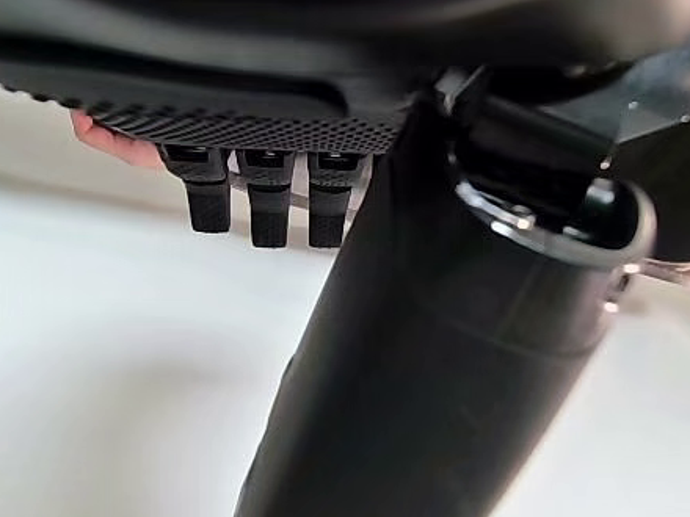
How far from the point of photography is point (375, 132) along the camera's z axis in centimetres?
9.1

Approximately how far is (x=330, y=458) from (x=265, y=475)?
0.077 ft

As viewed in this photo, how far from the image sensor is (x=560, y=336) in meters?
0.065

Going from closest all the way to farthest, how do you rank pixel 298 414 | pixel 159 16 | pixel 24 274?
pixel 159 16, pixel 298 414, pixel 24 274

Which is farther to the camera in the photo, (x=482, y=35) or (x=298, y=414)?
(x=298, y=414)

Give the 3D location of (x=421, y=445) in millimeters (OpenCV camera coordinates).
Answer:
(11, 27, 71)

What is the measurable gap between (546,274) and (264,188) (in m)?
0.119

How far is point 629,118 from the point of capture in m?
0.068

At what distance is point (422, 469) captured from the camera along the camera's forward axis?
7.3cm

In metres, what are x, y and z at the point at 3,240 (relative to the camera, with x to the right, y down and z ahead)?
(-0.269, -0.014, 0.361)

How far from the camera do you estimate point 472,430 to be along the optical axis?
69 mm

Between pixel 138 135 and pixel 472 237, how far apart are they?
5.9 centimetres

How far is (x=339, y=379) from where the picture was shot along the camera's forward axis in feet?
0.246

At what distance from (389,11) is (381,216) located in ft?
0.104

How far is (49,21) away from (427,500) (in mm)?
81

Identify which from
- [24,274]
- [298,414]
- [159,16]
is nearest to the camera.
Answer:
[159,16]

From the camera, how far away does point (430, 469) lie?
0.072 m

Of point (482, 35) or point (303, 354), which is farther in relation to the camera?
point (303, 354)

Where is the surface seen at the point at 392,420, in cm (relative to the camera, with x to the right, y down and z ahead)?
(0.7, 2.3, 7.1)

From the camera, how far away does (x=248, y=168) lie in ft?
0.492

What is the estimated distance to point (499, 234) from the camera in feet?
0.204

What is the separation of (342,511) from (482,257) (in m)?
0.049
